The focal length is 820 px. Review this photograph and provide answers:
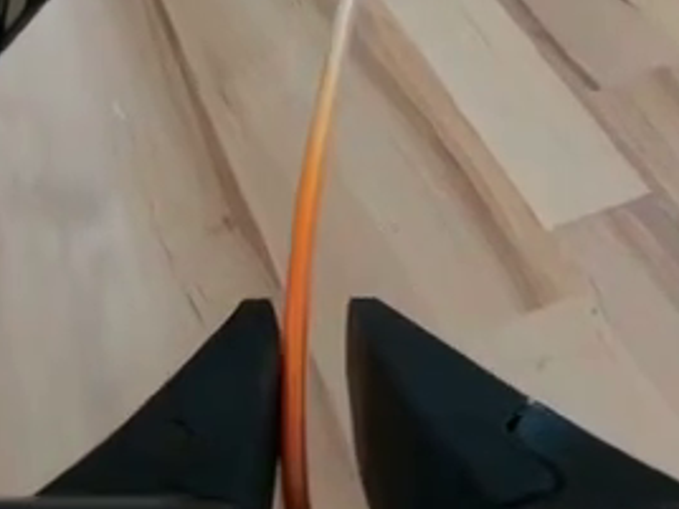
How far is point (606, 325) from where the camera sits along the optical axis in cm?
27.6

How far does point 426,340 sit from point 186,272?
8.17 inches

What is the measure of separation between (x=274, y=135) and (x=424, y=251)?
7.9 cm

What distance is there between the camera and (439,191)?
0.308 meters

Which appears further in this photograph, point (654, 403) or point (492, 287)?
point (492, 287)

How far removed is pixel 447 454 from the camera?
0.245 ft

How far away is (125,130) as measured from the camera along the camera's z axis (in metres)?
0.332

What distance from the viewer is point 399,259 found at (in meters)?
0.292

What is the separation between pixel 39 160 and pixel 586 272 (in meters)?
0.213

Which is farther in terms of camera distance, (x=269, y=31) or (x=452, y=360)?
(x=269, y=31)

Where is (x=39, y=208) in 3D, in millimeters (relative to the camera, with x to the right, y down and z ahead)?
(-118, -18, 311)

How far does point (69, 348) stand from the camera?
0.911 feet

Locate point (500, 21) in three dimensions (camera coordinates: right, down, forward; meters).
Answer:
(0.068, -0.100, 0.355)

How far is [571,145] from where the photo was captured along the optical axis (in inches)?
12.47

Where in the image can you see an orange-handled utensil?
(312, 208)

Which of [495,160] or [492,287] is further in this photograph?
[495,160]

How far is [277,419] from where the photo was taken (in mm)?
86

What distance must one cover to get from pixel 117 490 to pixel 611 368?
23.1 centimetres
